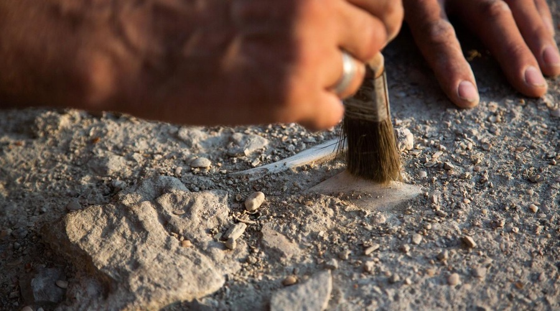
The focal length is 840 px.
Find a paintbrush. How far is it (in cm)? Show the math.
Position in the image: (371, 129)
Endpoints: (369, 61), (374, 181)
Span in the image = sqrt((374 - 369)**2 + (181 - 61)**2) = 120 px
Actual span ~ 6.6 cm
Depth = focal length * actual span / span in the image = 840 * 6.6 / 120 = 46.2 cm
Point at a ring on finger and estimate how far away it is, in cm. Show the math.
Position in the image: (346, 74)
Endpoints: (339, 96), (351, 56)
Span in the image = sqrt((351 - 339)**2 + (96 - 56)**2) = 42 px
Actual span ~ 1.9 cm
Depth = focal length * actual span / span in the image = 840 * 1.9 / 42 = 38.0 cm
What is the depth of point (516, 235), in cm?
44.6
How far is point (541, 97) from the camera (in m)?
0.56
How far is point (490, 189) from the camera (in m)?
0.48
